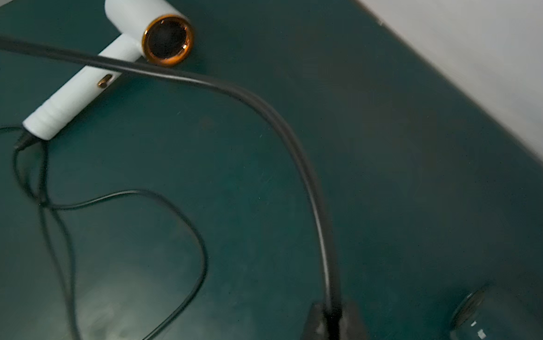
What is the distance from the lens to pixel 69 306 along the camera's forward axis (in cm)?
40.7

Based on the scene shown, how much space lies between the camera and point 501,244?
33.9cm

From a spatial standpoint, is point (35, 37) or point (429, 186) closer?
point (429, 186)

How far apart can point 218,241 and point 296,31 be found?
12.70 inches

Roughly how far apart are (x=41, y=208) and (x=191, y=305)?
0.756ft

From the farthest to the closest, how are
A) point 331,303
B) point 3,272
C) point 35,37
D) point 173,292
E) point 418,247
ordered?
1. point 35,37
2. point 3,272
3. point 173,292
4. point 418,247
5. point 331,303

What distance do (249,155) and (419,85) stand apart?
265 mm

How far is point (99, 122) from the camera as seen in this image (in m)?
0.493

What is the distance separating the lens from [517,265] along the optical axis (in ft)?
1.078

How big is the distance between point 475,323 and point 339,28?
0.419m

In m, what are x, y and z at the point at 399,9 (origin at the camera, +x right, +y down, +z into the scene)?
(0.201, -0.236, 0.449)

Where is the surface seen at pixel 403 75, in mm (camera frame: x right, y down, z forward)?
(201, -134, 439)

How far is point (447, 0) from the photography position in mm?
369

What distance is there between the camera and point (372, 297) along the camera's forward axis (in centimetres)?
34.8

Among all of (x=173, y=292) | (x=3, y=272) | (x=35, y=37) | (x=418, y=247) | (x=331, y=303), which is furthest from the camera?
(x=35, y=37)

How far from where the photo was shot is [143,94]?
1.638 feet

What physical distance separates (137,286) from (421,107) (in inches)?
16.35

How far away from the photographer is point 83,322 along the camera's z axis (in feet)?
1.309

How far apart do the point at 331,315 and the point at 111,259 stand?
0.387 meters

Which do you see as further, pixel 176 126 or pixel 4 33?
pixel 4 33

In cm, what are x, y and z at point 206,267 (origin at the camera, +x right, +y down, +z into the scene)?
(-7.0, 10.3, 39.4)

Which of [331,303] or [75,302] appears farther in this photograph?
[75,302]

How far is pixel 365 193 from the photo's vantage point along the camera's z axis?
389 millimetres
